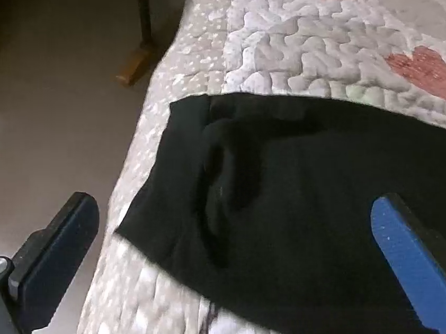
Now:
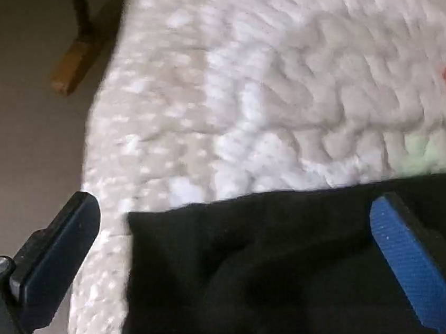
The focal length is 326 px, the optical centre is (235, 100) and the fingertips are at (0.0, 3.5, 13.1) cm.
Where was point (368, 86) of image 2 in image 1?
[321, 54]
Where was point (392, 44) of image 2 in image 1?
[346, 35]
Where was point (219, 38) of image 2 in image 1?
[235, 26]
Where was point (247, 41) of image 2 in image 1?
[250, 27]
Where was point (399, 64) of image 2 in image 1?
[348, 46]
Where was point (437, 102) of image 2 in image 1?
[372, 70]
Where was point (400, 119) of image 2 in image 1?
[341, 75]
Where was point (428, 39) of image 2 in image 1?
[381, 36]
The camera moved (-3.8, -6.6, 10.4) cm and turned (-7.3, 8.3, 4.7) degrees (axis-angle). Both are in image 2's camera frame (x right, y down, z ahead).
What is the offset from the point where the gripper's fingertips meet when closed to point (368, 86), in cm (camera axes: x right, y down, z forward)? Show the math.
In image 1: (321, 54)
Lens distortion: small
Without the rotation = (321, 54) rotated by (7.3, -8.3, -4.7) degrees = (268, 7)
Parallax in x = 268 - 368 = -100 px
Pixels from centre = 268 - 235 = 33 px
Depth = (focal length * move right - pixels from centre * move ahead) / parallax = (326 * (-3.8) - 33 * 10.4) / (-100) = (-1238.8 - 343.2) / (-100) = -1582 / (-100) = 15.8 cm
Right of the camera ≈ 6.9 cm
Down from the camera ≈ -0.7 cm
From the fingertips = (right, down, depth) - fingertips = (6.9, -0.7, 15.8) - (0.0, 3.5, 13.1) = (6.9, -4.2, 2.7) cm
Between the fingers? no
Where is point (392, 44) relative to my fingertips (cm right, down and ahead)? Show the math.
In image 1: (346, 35)
Lens distortion: significant, but it mostly cancels in the depth
Without the rotation = (346, 35) rotated by (7.3, -8.3, -4.7) degrees = (291, -13)
Parallax in x = 291 - 392 = -101 px
Pixels from centre = 291 - 235 = 56 px
Depth = (focal length * move right - pixels from centre * move ahead) / parallax = (326 * (-3.8) - 56 * 10.4) / (-101) = (-1238.8 - 582.4) / (-101) = -1821.2 / (-101) = 18.0 cm
Right of the camera ≈ 9.5 cm
Down from the camera ≈ -3.4 cm
From the fingertips = (right, down, depth) - fingertips = (9.5, -3.4, 18.0) - (0.0, 3.5, 13.1) = (9.5, -6.9, 4.9) cm
Between the fingers? no
